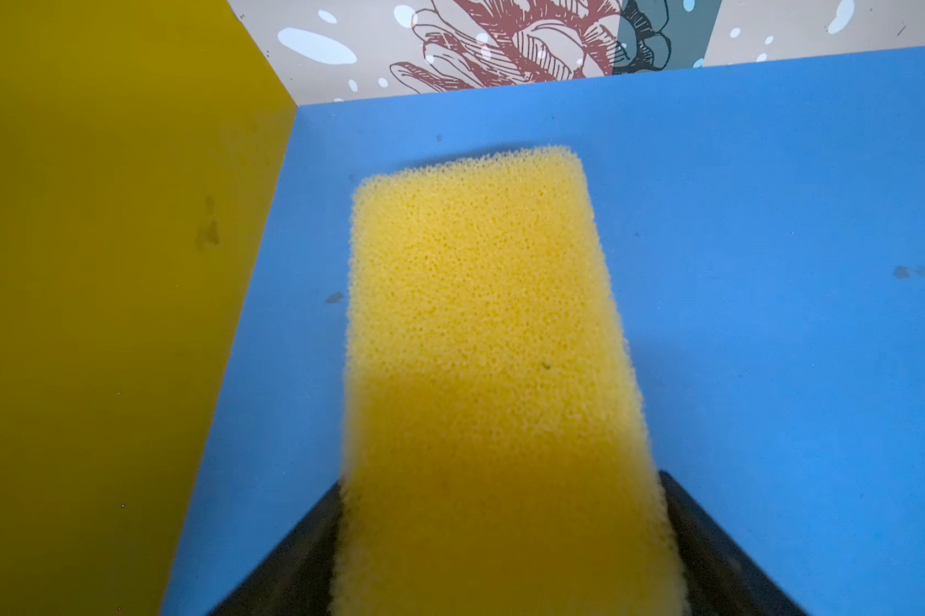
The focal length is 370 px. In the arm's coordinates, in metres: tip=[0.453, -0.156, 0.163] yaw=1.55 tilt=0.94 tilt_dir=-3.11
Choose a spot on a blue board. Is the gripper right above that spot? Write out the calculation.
Blue board: at (776, 298)
Going straight down, the gripper lands at: (500, 487)
Offset right in the picture ≈ 0.086 m
Offset up in the picture ≈ 0.049 m
Picture right, in the arm's axes = (cos(yaw), sin(yaw)) = (cos(1.55), sin(1.55)) = (0.021, 1.000)
Picture up, in the arm's axes = (-sin(yaw), cos(yaw)) = (-1.000, 0.021)
Move = offset right * picture right + offset up * picture up = 0.086 * (0.021, 1.000) + 0.049 * (-1.000, 0.021) = (-0.047, 0.087) m
Goal = tip + move = (0.453, -0.156) + (-0.047, 0.087) = (0.406, -0.069) m
Distance to move = sqrt((-0.047)^2 + 0.087^2) = 0.099 m
Lined up (within 0.02 m)? 0.099 >= 0.02, so no
